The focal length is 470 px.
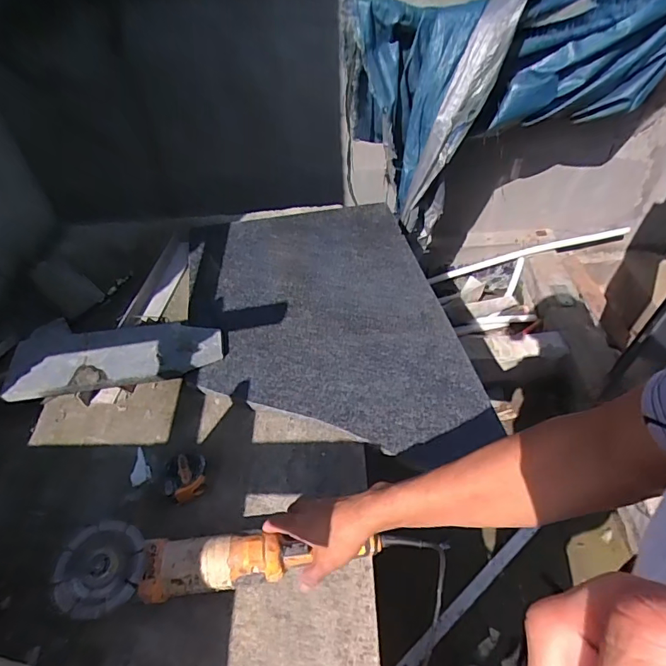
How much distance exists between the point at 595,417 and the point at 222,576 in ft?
1.556

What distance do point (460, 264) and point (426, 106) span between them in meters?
0.975

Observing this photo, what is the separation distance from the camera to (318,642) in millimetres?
588

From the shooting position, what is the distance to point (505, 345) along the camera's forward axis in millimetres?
1666

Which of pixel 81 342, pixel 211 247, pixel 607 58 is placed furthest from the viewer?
pixel 607 58

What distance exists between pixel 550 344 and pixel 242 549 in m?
1.394

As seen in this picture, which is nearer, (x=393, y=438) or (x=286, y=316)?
(x=393, y=438)

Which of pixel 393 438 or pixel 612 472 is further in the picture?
pixel 393 438

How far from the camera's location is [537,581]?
1.331m

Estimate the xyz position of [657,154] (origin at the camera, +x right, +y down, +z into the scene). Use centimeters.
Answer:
(123.2, -67.9, 176.8)

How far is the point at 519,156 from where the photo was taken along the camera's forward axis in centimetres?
162.1

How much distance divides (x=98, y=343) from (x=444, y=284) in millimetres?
1544

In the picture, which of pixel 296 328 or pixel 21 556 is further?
pixel 296 328

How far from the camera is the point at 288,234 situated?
3.801 feet

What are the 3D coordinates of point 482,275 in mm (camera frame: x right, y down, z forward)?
(668, -257, 2078)

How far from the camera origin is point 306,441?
2.559ft

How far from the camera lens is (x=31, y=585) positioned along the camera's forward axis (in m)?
0.645

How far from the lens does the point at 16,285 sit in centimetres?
100.7

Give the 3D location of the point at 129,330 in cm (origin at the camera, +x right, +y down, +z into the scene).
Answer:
(-39.7, -0.4, 90.8)

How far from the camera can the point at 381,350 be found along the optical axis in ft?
2.865

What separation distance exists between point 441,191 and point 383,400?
769 mm

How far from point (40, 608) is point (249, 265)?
720 mm

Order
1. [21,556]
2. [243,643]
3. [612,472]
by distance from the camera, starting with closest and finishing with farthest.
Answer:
1. [612,472]
2. [243,643]
3. [21,556]
